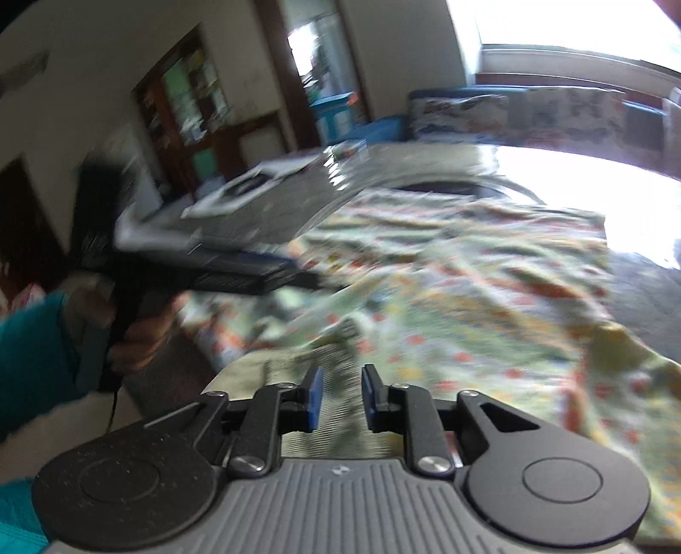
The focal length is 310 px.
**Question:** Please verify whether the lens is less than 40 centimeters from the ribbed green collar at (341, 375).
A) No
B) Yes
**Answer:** B) Yes

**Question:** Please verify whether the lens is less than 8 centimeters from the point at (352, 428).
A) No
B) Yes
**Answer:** A) No

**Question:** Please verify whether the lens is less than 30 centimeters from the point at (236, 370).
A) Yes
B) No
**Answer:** A) Yes

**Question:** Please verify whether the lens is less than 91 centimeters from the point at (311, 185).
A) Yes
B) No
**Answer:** A) Yes

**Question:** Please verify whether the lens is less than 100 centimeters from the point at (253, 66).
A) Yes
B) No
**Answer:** B) No

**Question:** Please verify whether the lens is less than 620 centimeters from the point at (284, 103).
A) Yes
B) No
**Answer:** A) Yes

